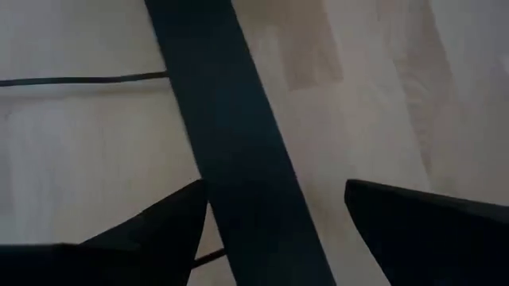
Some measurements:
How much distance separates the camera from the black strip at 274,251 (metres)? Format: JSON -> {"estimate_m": 0.184}
